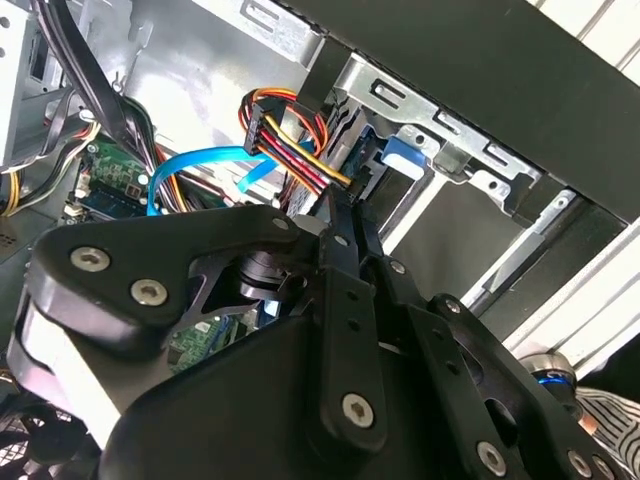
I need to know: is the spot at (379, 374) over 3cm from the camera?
yes
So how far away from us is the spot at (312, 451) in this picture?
Somewhere near 6.2cm.
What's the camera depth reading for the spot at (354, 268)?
Somewhere near 11.0cm.
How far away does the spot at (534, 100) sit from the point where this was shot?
12.7cm.
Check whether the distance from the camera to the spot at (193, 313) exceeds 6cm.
yes
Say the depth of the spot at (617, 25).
The depth is 27.4cm.
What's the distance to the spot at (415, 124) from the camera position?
I'd estimate 14.7cm.
